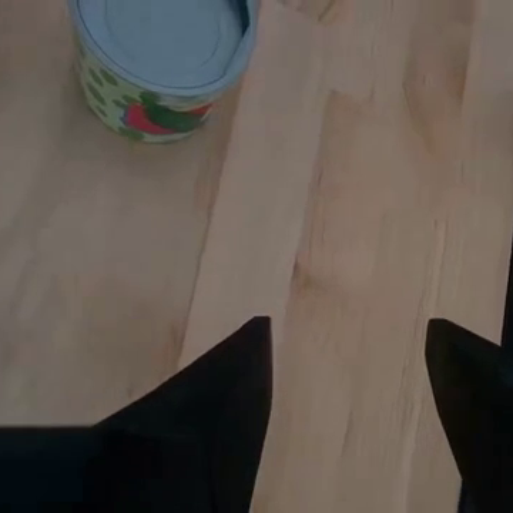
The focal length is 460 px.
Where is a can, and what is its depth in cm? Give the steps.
Position in the image: (163, 49)
Endpoints: (79, 71), (242, 71)
Size in pixels = 242 - 79 = 163 px
Actual size: about 6.1 cm
Depth = focal length * actual size / size in pixels = 460 * 6.1 / 163 = 17.2 cm
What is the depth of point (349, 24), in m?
0.262
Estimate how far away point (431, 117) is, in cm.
28.3
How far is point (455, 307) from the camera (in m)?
0.282
